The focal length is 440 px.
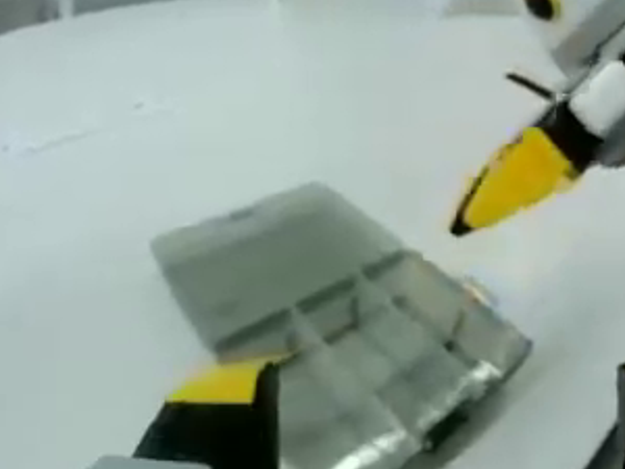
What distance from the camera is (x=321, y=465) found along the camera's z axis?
0.795 ft

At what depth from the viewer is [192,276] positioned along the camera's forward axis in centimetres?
32.1

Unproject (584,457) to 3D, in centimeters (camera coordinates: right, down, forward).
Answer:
(16.8, 16.0, 23.2)

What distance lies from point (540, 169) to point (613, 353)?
232 mm

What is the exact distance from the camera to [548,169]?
16.5 cm

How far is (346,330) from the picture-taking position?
31.9cm

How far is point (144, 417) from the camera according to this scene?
10.18 inches

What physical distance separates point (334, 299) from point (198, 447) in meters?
0.222

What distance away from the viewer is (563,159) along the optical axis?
16.3 cm

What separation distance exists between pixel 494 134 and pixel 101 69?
63.3 cm

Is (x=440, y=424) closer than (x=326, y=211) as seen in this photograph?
Yes

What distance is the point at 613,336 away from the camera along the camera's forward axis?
0.306m

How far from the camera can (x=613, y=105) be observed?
151 millimetres

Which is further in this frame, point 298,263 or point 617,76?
point 298,263

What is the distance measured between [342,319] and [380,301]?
0.044m

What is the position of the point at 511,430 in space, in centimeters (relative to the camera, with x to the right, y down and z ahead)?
(12.2, 13.6, 25.5)

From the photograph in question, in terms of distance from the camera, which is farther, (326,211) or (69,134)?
(69,134)
